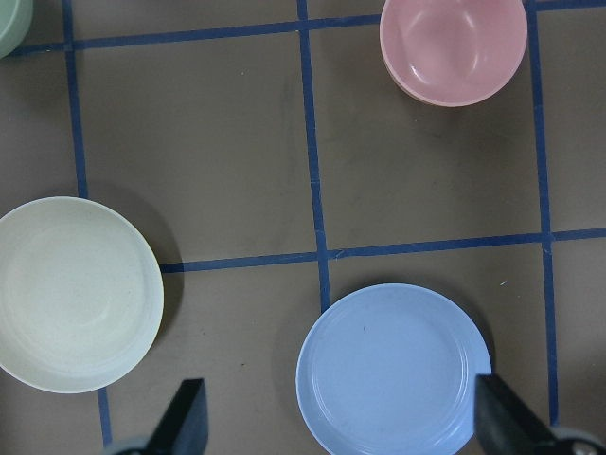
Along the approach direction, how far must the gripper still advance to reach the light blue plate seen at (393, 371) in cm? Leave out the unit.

30.1

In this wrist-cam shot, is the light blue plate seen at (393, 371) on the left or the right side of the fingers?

right

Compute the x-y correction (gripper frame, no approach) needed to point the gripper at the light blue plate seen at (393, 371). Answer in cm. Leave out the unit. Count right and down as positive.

(8.2, 13.0)

